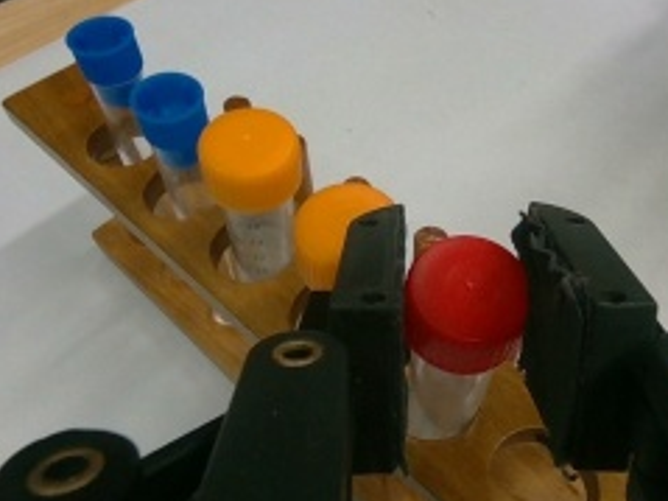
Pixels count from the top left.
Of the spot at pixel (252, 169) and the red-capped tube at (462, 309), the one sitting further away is the spot at pixel (252, 169).
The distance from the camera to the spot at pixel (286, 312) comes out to 15.0 cm.
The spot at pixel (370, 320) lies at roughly 7.4 cm from the camera.
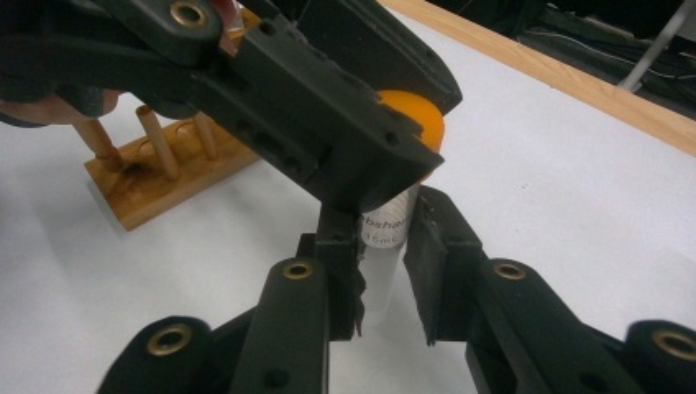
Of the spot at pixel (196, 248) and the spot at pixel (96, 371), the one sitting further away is the spot at pixel (196, 248).
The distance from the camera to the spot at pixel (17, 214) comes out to 24.8 cm.
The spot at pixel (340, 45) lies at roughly 6.9 cm from the camera.
